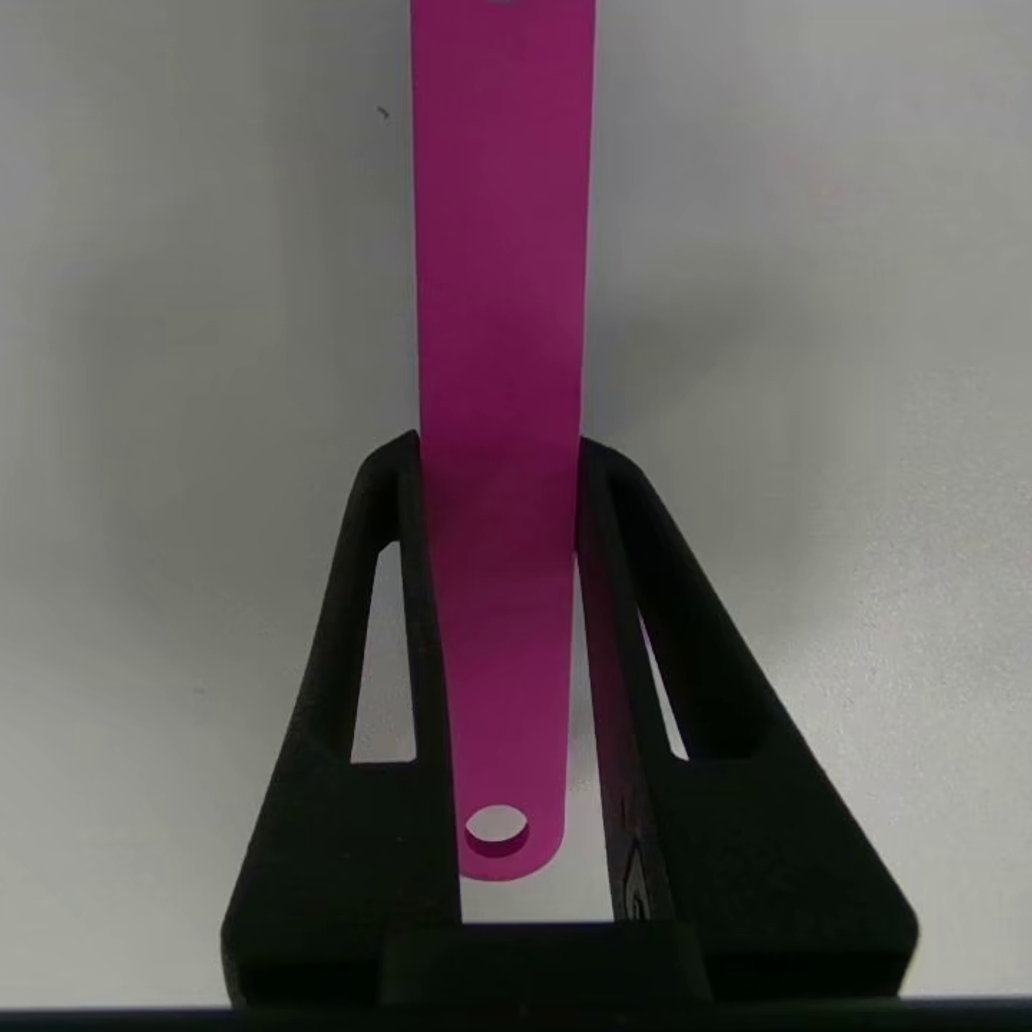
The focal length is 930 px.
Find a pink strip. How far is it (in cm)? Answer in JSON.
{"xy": [502, 52], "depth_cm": 9.4}
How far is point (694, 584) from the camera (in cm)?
9.7
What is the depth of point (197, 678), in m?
0.147
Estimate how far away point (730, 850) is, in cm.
7.1
